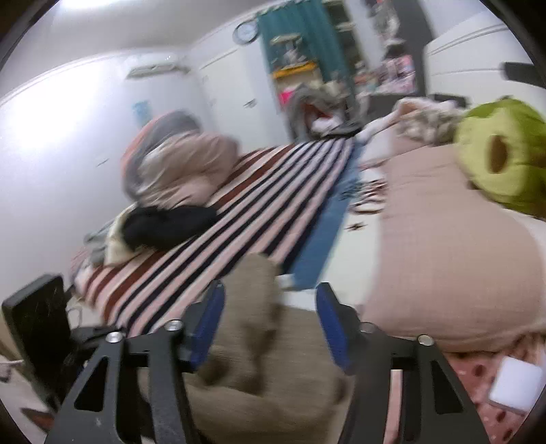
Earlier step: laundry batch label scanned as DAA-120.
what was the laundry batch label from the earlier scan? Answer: The laundry batch label was DAA-120.
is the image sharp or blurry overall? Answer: It's soft and blurry across most of the scene.
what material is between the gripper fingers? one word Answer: Fabric
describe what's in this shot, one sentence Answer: A tilted view of a bedroom with dark gripper fingers over a crumpled grey-brown cloth, a striped bedspread, and bundled bedding behind.
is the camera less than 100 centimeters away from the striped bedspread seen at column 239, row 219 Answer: yes
